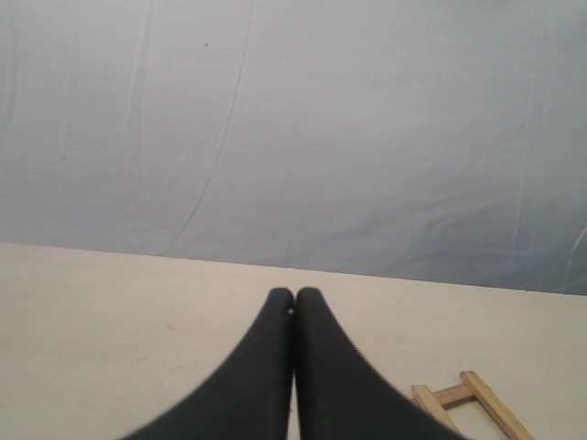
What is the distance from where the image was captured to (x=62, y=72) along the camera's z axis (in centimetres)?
67.6

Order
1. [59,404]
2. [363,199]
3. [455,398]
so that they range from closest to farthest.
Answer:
[59,404] → [455,398] → [363,199]

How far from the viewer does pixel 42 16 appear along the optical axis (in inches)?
25.61

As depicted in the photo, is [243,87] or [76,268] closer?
[76,268]

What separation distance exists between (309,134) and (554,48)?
45.2cm

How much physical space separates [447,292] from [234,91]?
484 millimetres

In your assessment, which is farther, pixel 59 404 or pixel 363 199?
pixel 363 199

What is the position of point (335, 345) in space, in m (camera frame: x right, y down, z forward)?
(0.008, 0.024, 0.088)

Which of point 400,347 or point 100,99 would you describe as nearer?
point 400,347

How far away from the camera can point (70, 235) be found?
0.747 meters

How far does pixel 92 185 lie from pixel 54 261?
140 millimetres

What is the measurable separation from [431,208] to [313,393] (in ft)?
2.628

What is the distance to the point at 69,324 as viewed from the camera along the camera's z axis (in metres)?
0.517

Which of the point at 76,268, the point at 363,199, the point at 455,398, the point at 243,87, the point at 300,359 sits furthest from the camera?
the point at 363,199

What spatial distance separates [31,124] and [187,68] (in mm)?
251

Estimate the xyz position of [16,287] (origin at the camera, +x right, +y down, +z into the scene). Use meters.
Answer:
(-0.345, 0.083, 0.572)

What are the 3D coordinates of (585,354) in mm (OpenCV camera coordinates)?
(404, 185, 643)

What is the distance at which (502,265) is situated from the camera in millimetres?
889

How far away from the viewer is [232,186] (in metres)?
0.769

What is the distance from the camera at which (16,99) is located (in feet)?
2.216

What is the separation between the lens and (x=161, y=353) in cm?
49.7

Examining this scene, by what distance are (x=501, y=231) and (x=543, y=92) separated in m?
0.260

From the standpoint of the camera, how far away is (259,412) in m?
0.066
